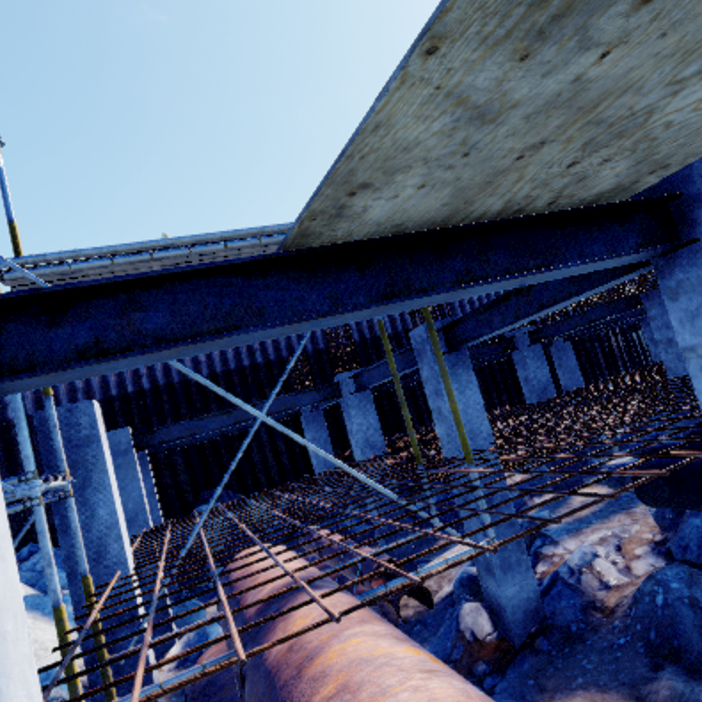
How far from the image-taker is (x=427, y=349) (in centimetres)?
851

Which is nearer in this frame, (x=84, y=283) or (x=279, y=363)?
(x=84, y=283)

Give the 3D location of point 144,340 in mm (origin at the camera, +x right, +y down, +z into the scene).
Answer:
(-953, -61, 2854)

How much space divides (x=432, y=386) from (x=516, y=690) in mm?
4144

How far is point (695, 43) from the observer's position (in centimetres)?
179

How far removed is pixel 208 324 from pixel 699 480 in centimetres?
653

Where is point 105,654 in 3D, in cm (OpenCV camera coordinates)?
(-249, 315, 645)

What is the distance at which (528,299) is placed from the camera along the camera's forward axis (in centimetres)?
630

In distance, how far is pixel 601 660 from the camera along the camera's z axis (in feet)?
22.7

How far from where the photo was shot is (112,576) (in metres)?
6.89

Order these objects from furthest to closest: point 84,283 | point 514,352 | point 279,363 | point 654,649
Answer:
point 279,363 > point 514,352 > point 654,649 > point 84,283

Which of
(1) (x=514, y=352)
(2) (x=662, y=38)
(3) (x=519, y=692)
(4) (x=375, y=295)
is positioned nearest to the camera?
(2) (x=662, y=38)

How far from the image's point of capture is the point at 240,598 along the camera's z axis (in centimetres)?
640

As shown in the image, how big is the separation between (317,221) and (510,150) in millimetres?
924

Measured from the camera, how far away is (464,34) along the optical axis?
149 cm

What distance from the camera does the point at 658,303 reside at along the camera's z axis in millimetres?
10105

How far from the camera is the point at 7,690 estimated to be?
2398mm

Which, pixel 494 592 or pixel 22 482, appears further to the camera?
pixel 494 592

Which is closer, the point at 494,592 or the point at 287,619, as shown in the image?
the point at 287,619

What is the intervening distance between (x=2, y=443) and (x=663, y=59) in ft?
72.8

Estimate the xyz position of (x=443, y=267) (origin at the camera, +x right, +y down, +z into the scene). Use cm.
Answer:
(57, -51, 335)

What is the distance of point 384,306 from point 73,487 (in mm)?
5360

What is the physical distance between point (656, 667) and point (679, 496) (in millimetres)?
2033
